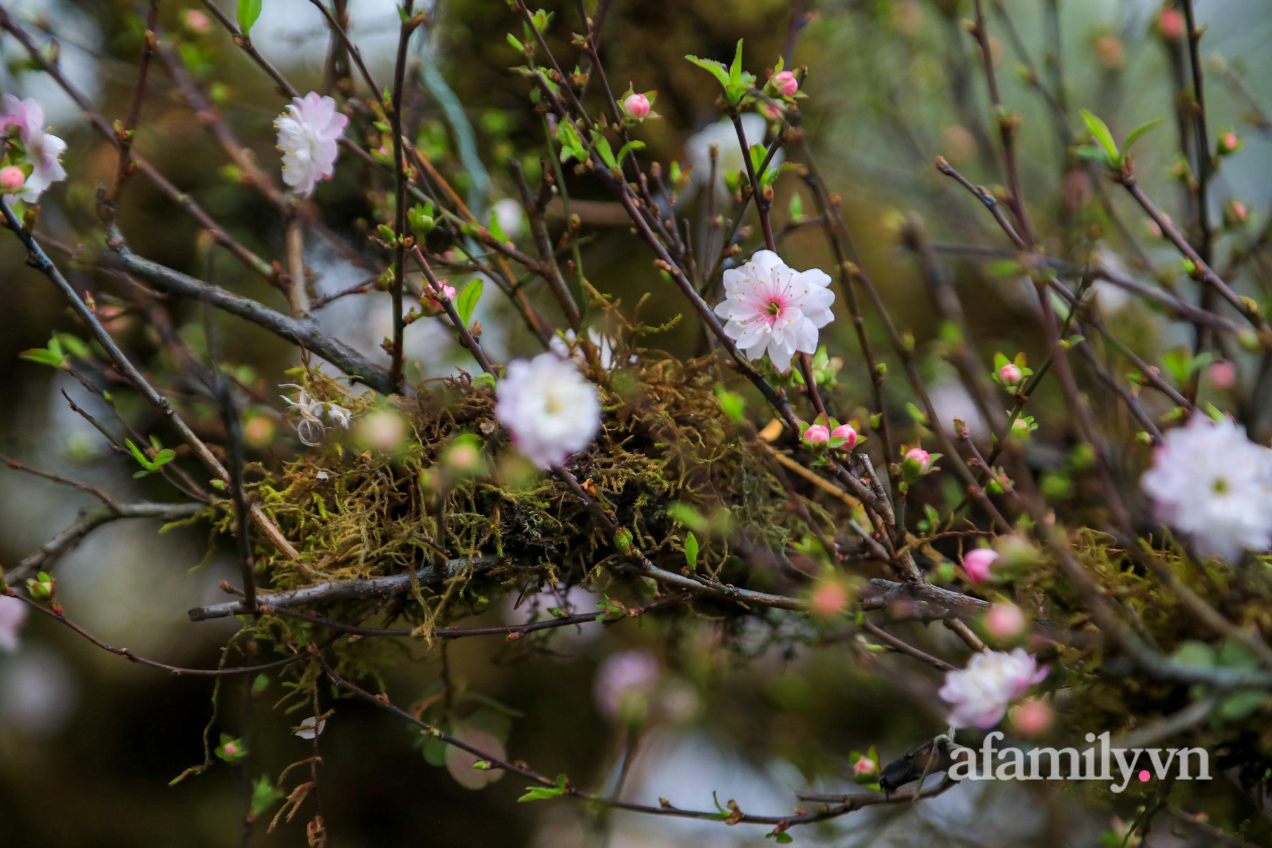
**Question:** What's the camera's distance to the white five-petal flower at (774, 307), in millimeters? Reply in plain English.
**Answer:** Maybe 223 mm.

**Question:** What's the camera's distance to the moss clump at (520, 499), in millimeters? Reply in plain English.
**Answer:** Maybe 228 mm.

**Question:** What's the camera's distance to the point at (534, 510), in millimeters? Reply in plain English.
**Answer:** Maybe 229 mm.

**Question:** What's the camera's distance to the point at (628, 396), in millimeters? Reply in plain English.
**Answer:** Maybe 243 mm.

**Question:** What's the camera's distance to the point at (707, 421), in millimeters? Reply in plain English.
**Answer:** Maybe 250 mm.

**Question:** What's the camera's distance to the point at (1077, 644), in millimeters? Reply in plain English.
**Answer:** Maybe 200 mm.

**Question:** Checking: how far is the white five-petal flower at (774, 307) from the moss clump at (520, 499), in millimeters? Reply in plain English.
**Answer:** Around 79 mm.

**Question:** need distance the point at (628, 396) to the point at (1077, 644)
Report lengths in millimeters. Reply in plain English.
**Answer:** Around 122 mm, point to point.

